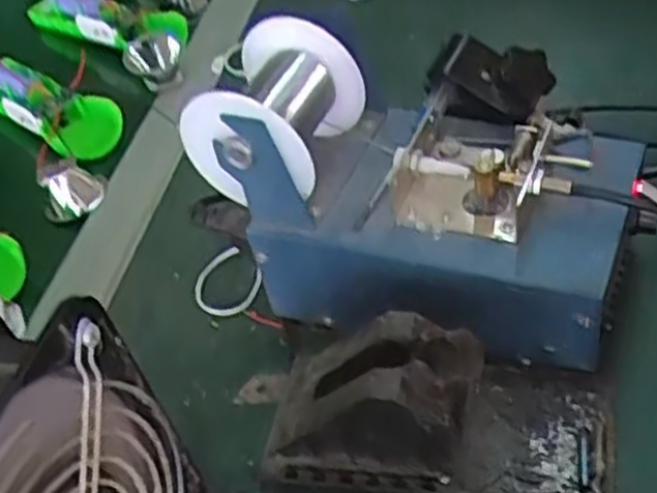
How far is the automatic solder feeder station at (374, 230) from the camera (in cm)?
42.2
